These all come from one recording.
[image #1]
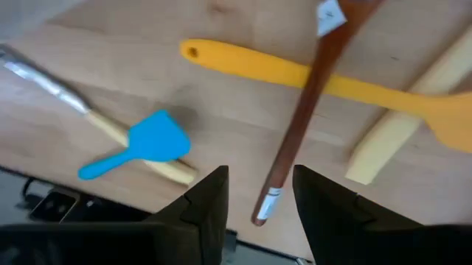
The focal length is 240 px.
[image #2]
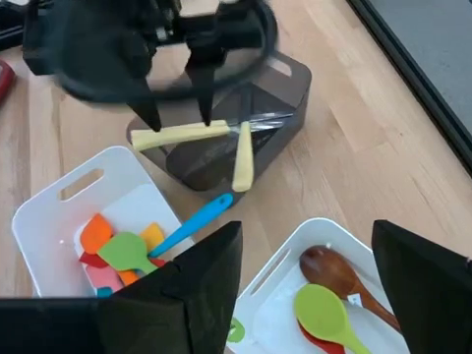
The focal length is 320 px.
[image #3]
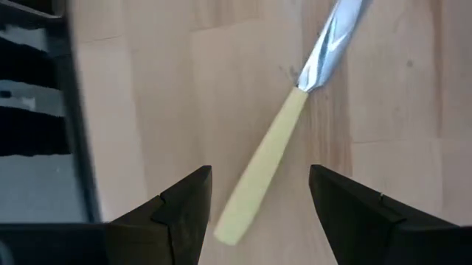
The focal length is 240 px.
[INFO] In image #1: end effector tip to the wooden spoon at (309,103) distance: 51 mm
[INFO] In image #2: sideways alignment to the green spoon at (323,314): right: 35 mm
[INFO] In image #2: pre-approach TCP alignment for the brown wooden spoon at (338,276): right: 52 mm, down: 146 mm
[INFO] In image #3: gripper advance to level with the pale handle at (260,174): 35 mm
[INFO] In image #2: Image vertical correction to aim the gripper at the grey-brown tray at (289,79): up
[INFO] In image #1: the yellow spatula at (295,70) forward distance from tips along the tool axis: 37 mm
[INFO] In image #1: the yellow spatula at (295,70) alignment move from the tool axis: right: 21 mm, up: 43 mm
